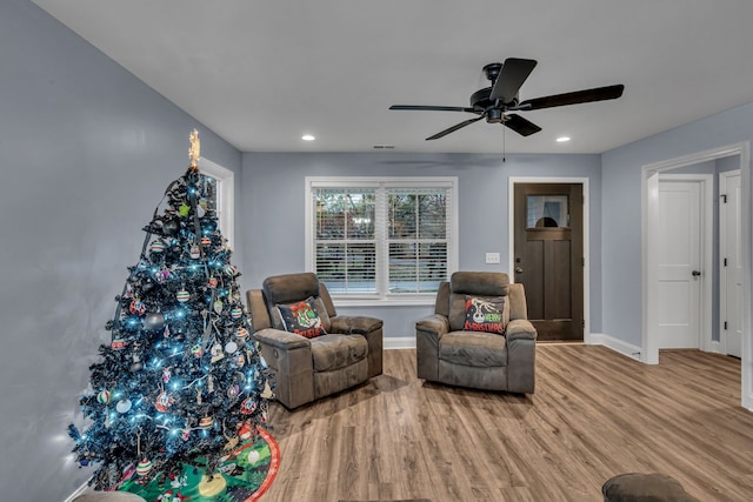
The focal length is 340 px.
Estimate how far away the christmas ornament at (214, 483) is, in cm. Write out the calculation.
Endpoints: (198, 485), (226, 485)
Actual size ~ 17.0 cm
Apparent size = 226 - 198 = 28 px
Depth = focal length * actual size / apparent size = 340 * 17.0 / 28 = 206.4 cm
